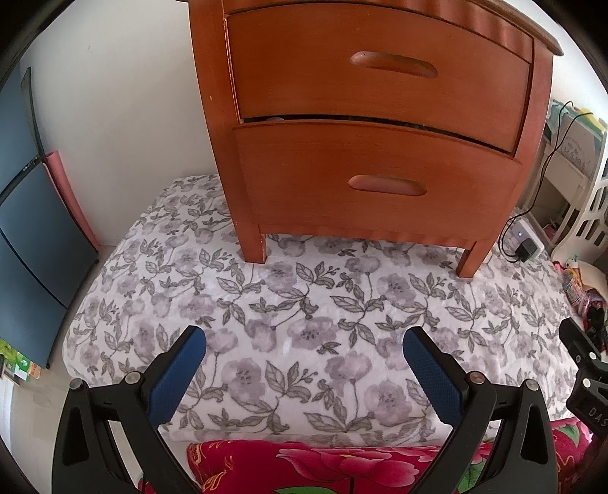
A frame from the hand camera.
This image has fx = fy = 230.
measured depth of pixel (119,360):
30.9 cm.
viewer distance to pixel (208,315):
37.9 cm.
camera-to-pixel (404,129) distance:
20.9 cm.
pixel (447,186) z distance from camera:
25.1 cm.
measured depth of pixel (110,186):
83.6 cm.
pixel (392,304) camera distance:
37.6 cm.
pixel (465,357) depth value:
29.4 cm.
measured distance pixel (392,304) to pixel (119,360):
51.7 cm.
